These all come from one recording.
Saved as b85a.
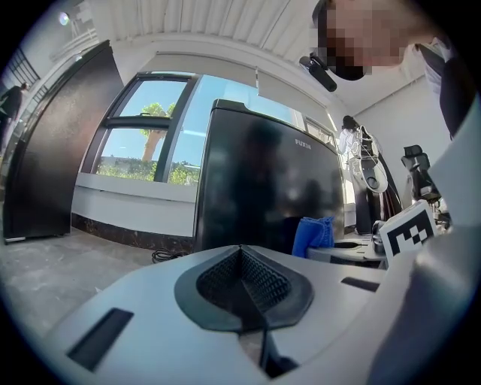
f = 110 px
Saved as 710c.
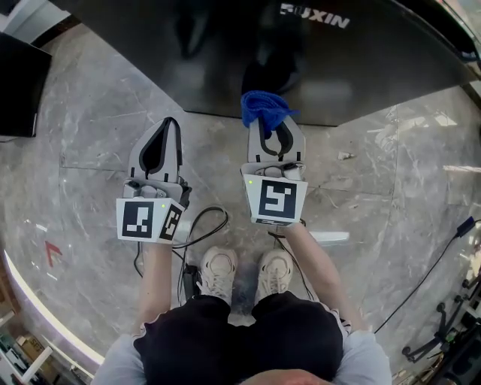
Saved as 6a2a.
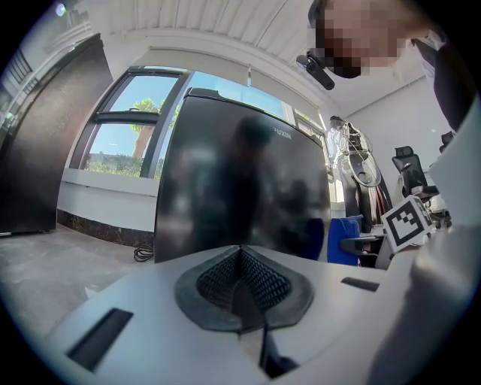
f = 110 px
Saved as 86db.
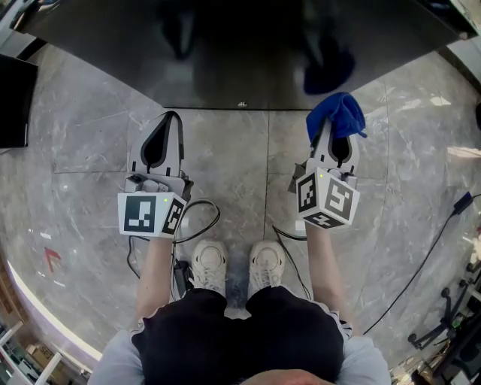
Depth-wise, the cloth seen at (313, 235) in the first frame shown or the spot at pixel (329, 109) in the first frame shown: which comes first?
The cloth seen at (313, 235) in the first frame shown is the nearer one.
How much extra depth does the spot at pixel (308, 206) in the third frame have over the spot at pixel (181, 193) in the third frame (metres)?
The gap is 0.087m.
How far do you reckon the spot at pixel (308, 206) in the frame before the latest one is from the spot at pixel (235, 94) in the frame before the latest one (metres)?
They're about 1.938m apart.
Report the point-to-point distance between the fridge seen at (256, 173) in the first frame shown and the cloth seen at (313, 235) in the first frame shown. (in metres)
Looks like 0.147m.
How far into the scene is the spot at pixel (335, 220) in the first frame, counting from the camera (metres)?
I'd estimate 0.249m.
